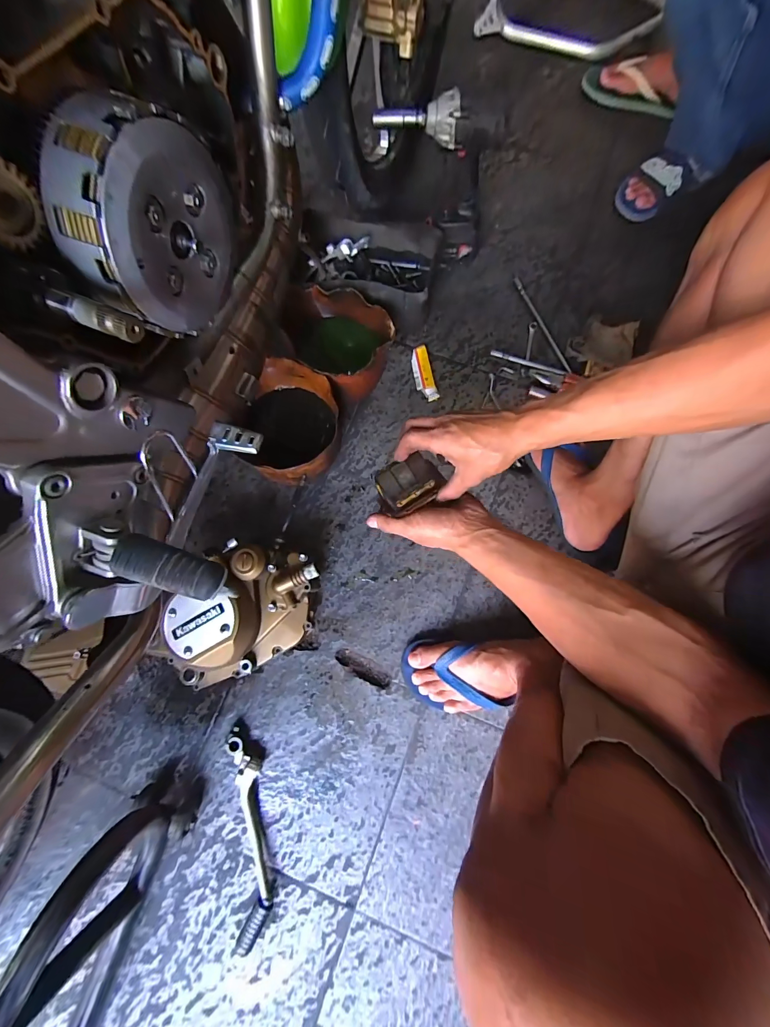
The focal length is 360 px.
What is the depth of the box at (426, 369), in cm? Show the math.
Edge pixels: (415, 347), (430, 402)
Actual size ≈ 11.1 cm
Size in the image = √((430 − 415)² + (402 − 347)²) = 57 px
Distance = focal length × actual size / size in the image = 360 × 11.1 / 57 = 70.1 cm
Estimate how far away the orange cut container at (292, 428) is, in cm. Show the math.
Edge pixels: (290, 358), (290, 485)
Actual size ≈ 22.1 cm
Size in the image = 485 − 358 = 127 px
Distance = focal length × actual size / size in the image = 360 × 22.1 / 127 = 62.6 cm
